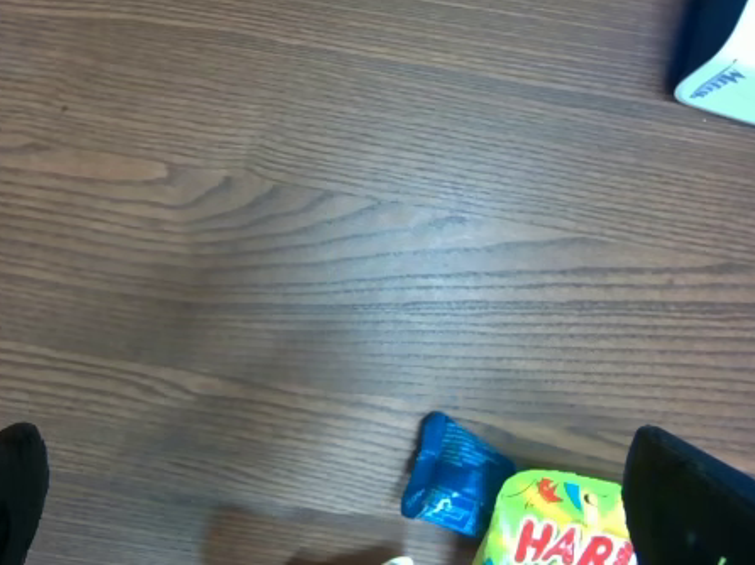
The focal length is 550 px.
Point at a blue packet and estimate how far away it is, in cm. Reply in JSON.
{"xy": [459, 469], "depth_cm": 31.3}
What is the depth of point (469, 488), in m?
0.308
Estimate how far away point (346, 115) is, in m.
0.346
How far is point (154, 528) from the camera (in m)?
0.328
